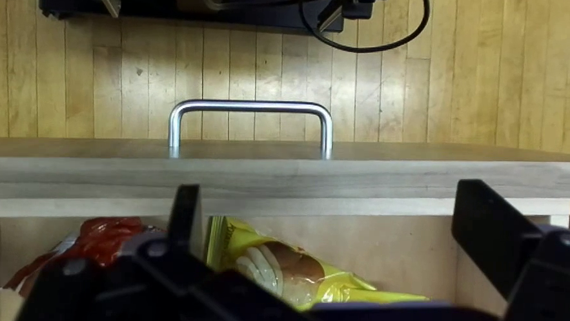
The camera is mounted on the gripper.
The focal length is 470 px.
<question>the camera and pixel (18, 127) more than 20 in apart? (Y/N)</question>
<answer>Y.</answer>
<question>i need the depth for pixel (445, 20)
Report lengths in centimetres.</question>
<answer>112.4</answer>
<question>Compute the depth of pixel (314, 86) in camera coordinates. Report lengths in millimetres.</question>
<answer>1058</answer>
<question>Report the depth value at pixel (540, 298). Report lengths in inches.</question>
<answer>3.8</answer>
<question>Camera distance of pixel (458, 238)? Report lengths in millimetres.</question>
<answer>165</answer>
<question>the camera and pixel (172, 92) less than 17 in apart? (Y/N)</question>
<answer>N.</answer>
